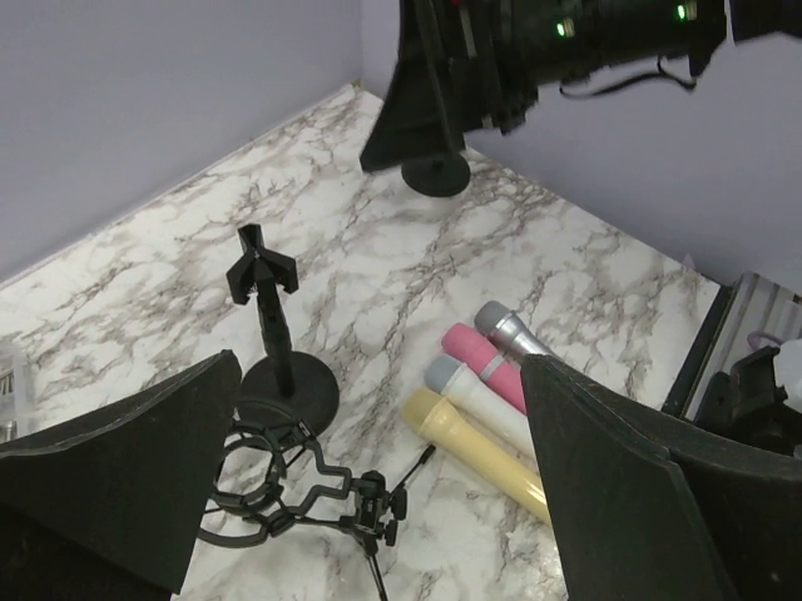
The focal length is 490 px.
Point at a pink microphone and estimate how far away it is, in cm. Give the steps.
Position in the image: (466, 344)
Opposite edges: (481, 379), (500, 356)
Size in pixels = sqrt((500 - 481)^2 + (379 - 356)^2) = 30 px
Physical size ≈ 3.4 cm
Depth = focal length * physical size / size in pixels = 490 * 3.4 / 30 = 55.5 cm
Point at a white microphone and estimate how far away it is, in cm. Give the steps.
Position in the image: (446, 376)
Opposite edges: (477, 419), (495, 393)
Size in pixels = sqrt((495 - 477)^2 + (419 - 393)^2) = 32 px
Physical size ≈ 3.4 cm
Depth = focal length * physical size / size in pixels = 490 * 3.4 / 32 = 52.1 cm
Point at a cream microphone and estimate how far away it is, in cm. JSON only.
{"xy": [430, 413], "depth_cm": 49.9}
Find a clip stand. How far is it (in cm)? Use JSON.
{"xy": [441, 178], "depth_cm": 76.6}
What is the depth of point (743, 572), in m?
0.06
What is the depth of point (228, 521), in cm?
46.5
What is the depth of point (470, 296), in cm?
65.4
